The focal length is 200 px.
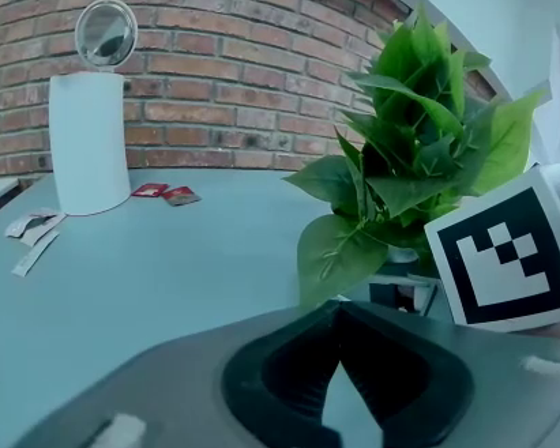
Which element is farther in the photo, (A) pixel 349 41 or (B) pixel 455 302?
(A) pixel 349 41

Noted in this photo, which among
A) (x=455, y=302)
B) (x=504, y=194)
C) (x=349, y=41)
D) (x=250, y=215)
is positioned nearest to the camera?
(x=504, y=194)

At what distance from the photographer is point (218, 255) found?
10.22 inches

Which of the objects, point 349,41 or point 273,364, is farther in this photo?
point 349,41

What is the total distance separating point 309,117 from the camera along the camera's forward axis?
566mm

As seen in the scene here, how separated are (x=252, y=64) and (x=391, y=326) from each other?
0.603 meters

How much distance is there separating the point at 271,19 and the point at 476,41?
2.773ft

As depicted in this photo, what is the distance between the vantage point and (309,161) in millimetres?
638

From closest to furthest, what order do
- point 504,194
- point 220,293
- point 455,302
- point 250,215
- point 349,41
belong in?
point 504,194, point 455,302, point 220,293, point 250,215, point 349,41

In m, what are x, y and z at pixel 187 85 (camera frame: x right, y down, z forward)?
(-0.244, -0.329, 0.442)

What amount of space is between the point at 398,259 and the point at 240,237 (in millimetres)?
216

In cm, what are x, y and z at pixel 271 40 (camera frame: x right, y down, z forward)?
(-4.9, -47.4, 42.8)

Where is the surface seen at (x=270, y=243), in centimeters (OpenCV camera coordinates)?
(-1.3, 2.6, 28.9)

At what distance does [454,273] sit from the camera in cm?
7.8

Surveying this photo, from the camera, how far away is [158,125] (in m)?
0.472

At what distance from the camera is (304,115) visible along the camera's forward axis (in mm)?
558

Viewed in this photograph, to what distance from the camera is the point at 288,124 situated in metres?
0.560

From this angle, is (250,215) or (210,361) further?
(250,215)

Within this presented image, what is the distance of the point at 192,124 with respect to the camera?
495mm

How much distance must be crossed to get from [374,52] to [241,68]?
0.436 metres

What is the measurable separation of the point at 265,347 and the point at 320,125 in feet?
2.094

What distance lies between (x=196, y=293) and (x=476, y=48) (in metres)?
1.187

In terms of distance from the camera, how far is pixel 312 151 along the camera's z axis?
0.626 metres
